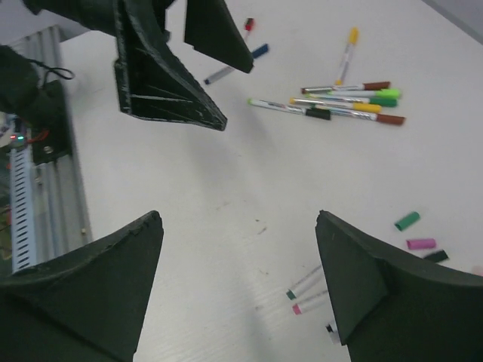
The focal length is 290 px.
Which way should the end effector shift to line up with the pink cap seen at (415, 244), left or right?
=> Should be right.
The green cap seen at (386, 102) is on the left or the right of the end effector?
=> It's right for the green cap seen at (386, 102).
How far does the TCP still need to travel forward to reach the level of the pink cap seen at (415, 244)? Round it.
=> 9 cm from the fingertips.
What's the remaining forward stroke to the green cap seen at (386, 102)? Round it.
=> Approx. 31 cm.
